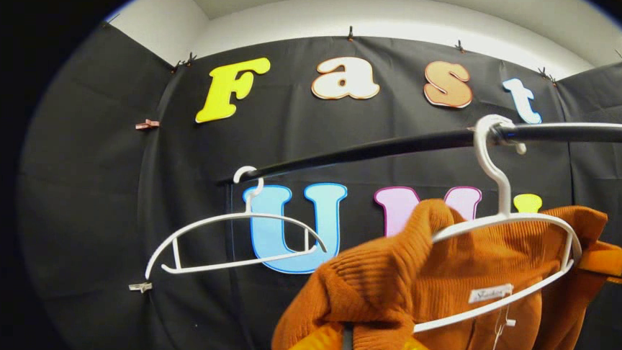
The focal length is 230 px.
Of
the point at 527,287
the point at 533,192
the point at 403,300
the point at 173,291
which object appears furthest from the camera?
the point at 173,291

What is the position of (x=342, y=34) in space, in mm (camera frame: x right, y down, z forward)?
(96, -741, 874)

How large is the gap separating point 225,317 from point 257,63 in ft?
3.738

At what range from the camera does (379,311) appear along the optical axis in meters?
0.096

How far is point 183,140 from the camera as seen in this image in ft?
2.710

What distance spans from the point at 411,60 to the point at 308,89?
1.505 ft

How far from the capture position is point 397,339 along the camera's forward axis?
7.8cm

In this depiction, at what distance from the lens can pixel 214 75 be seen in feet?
2.872

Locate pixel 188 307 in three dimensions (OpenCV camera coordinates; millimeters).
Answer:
(-539, 565, 695)

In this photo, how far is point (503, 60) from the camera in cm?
75.2

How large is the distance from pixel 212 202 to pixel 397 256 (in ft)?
2.541

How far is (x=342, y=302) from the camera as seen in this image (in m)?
0.105

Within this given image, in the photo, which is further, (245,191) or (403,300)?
(245,191)

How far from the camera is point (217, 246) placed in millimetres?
735

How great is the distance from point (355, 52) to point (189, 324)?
145.7cm

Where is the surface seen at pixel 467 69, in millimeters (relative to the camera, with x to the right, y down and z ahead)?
(651, -581, 759)

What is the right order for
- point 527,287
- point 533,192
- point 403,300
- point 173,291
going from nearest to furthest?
point 403,300 < point 527,287 < point 533,192 < point 173,291

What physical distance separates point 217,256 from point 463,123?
3.465ft

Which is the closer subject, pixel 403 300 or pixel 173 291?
pixel 403 300

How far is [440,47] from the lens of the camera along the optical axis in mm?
819

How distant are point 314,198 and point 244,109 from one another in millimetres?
470

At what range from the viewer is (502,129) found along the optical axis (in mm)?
134
